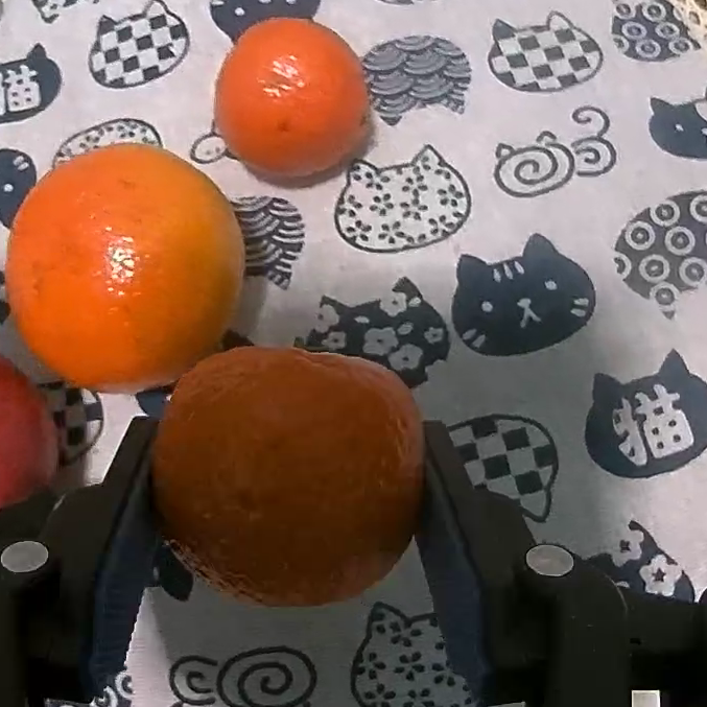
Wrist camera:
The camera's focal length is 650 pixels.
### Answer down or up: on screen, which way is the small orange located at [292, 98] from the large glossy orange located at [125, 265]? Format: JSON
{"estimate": "up"}

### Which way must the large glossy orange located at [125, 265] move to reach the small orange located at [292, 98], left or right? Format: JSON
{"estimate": "right"}

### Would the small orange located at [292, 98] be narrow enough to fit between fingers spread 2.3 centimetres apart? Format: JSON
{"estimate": false}

